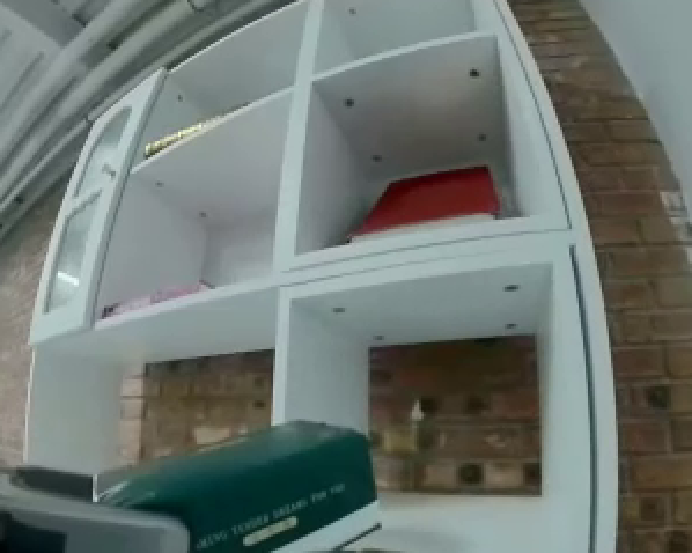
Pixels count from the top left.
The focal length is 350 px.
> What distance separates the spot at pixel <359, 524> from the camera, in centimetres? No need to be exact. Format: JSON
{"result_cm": 18}
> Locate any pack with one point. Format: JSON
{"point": [255, 496]}
